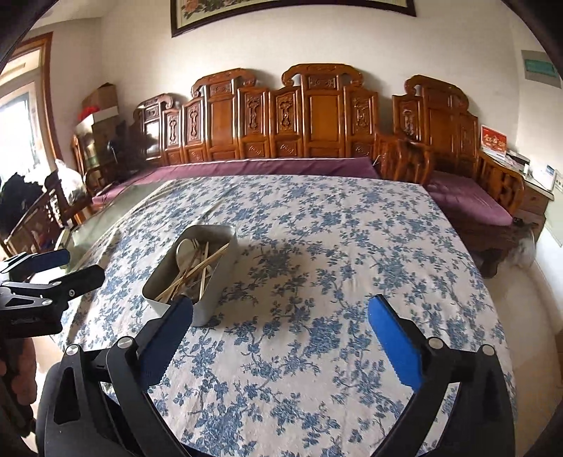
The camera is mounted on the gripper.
**How far does the point at (439, 132) lie from the point of view of this shot?**
101.9 centimetres

**Depth of the point at (232, 316) from the viewer?**
32.7 centimetres

**I'd like to know which is nearer the camera: the point at (377, 105) or the point at (306, 249).**
The point at (306, 249)

**If I'm looking through this camera, how far away is the point at (123, 345)?**
6.1 centimetres

**Is the camera closer to the point at (380, 359) than to the point at (170, 272)? True or false?**
True

